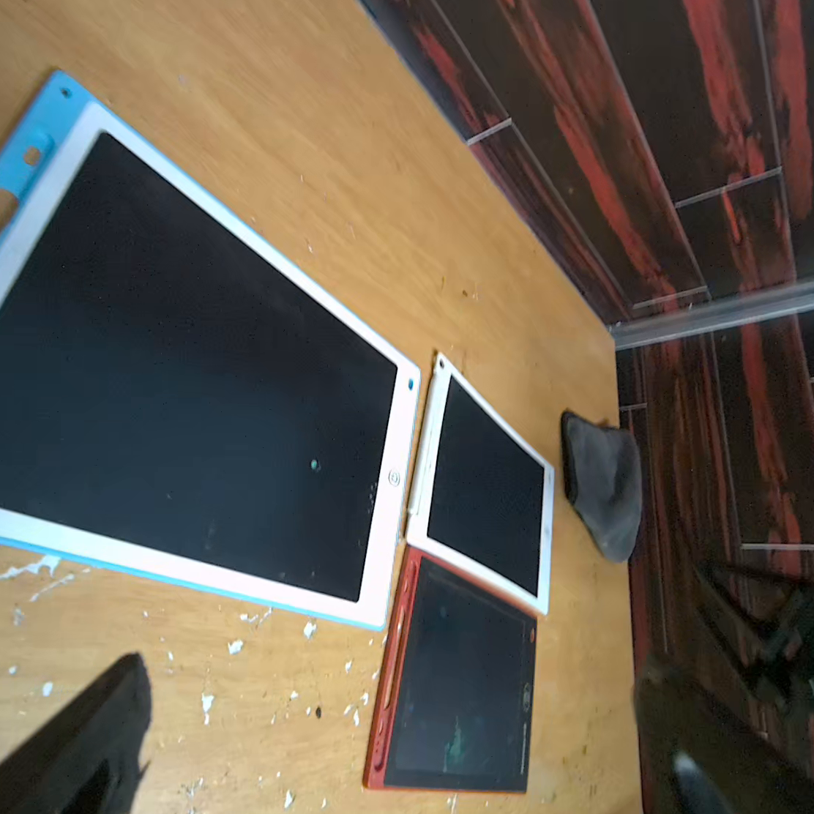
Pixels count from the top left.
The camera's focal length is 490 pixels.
Tell the distance of the fingers tips to the white-framed tablet @ (148, 361). Answer in inches.
The white-framed tablet @ (148, 361) is 7.8 in away.
